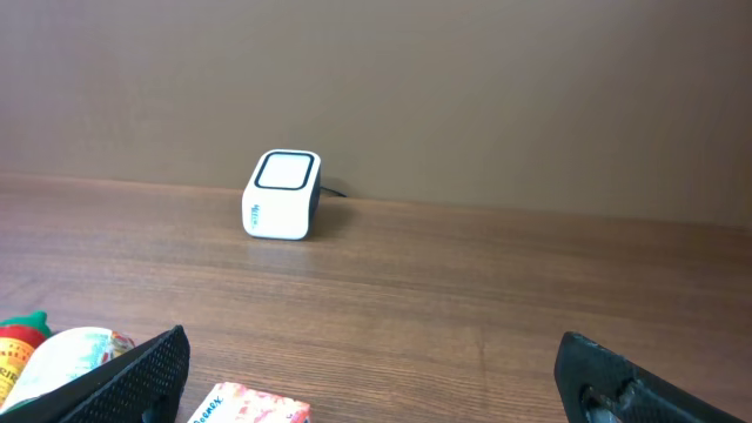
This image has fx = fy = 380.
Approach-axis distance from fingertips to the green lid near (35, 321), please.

17.0 cm more.

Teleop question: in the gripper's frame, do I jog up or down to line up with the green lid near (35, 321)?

Move the gripper down.

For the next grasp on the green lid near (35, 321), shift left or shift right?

Left, as far as I can tell.

